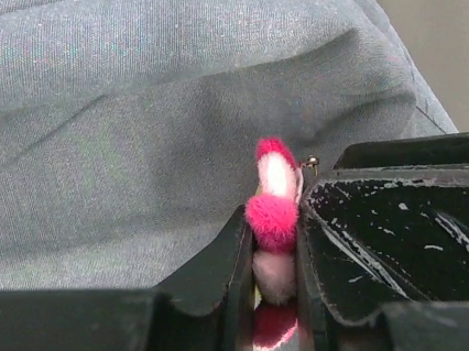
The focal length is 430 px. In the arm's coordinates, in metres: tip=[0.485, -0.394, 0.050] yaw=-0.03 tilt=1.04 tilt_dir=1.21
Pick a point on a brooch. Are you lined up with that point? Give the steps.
Brooch: pixel (273, 214)
Going straight down, the gripper lands at: (275, 216)
Offset right in the image ≈ -0.016 m
Offset up in the image ≈ 0.002 m
Image right, in the arm's axes = (cos(yaw), sin(yaw)) = (cos(-0.03), sin(-0.03)) = (1.000, -0.030)
Image up, in the arm's axes = (-sin(yaw), cos(yaw)) = (0.030, 1.000)
Move = offset right * image right + offset up * image up = -0.016 * (1.000, -0.030) + 0.002 * (0.030, 1.000) = (-0.016, 0.002) m
New position = tip + move = (0.485, -0.394) + (-0.016, 0.002) = (0.469, -0.392) m
Distance to move = sqrt((-0.016)^2 + 0.002^2) = 0.016 m
Lined up (within 0.02 m)? 0.016 < 0.02, so yes
